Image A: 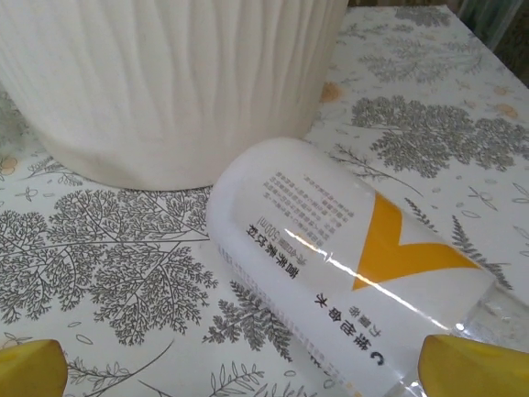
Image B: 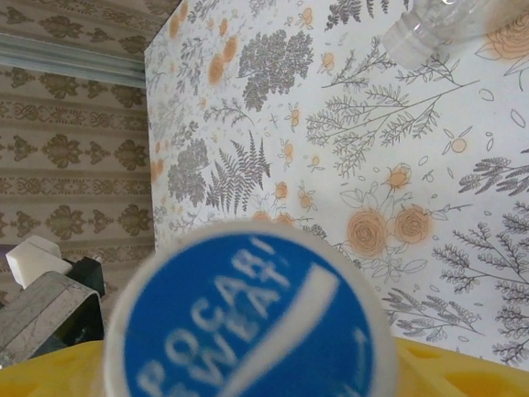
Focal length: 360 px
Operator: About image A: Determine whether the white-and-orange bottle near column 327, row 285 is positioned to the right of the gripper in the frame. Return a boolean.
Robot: true
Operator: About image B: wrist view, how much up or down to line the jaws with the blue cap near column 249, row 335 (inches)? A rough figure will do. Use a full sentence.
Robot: In gripper coordinates, the vertical delta from the gripper's pointing axis to the blue cap near column 249, row 335 is 1 in up.
